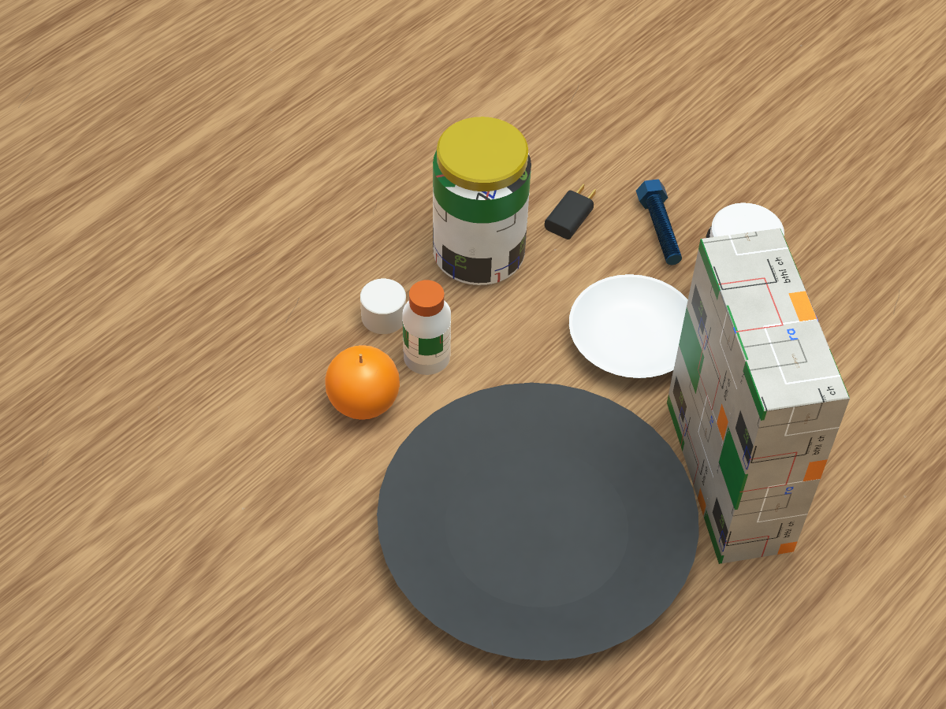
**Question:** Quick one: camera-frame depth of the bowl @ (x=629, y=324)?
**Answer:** 1.45 metres

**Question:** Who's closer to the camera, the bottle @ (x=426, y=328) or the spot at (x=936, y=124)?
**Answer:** the bottle @ (x=426, y=328)

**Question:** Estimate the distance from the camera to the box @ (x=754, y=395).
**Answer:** 1.15 metres

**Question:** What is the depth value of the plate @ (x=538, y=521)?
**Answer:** 1.32 metres

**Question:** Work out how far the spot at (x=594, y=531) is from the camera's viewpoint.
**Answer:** 1.32 metres

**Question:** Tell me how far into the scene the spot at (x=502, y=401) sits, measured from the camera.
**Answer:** 1.38 metres

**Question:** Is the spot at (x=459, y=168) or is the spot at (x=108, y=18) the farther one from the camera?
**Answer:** the spot at (x=108, y=18)

